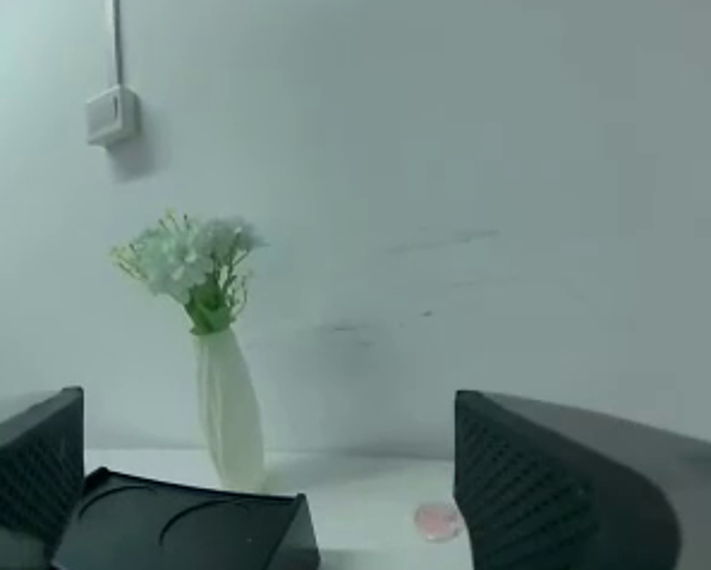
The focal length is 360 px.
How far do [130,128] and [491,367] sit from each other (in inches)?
25.59

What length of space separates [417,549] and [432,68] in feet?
1.779

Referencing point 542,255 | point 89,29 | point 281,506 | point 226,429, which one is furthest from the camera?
point 89,29

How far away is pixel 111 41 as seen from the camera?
49.2cm

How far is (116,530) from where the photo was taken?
25.0 centimetres

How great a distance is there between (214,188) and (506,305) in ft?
1.416

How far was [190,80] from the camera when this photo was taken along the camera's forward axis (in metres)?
0.485

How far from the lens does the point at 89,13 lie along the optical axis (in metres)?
0.500

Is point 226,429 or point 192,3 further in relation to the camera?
point 192,3

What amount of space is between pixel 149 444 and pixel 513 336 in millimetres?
600

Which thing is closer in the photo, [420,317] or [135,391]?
[420,317]

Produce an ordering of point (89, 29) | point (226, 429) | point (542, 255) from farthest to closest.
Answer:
point (89, 29), point (542, 255), point (226, 429)

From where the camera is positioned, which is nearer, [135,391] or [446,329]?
[446,329]

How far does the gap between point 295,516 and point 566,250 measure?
0.410m

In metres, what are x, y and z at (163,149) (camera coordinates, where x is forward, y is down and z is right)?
(0.504, -0.219, -0.306)

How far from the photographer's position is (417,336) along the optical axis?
1.559 ft

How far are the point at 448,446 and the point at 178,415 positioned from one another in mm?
413

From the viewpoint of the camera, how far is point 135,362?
21.66 inches

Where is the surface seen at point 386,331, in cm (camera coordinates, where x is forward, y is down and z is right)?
(48.1, 6.0, 4.1)

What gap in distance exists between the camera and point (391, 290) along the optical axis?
0.475 meters

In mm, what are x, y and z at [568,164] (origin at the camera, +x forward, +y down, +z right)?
(427, -140, 271)

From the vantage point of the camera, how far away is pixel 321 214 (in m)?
0.478

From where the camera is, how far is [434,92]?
0.440m
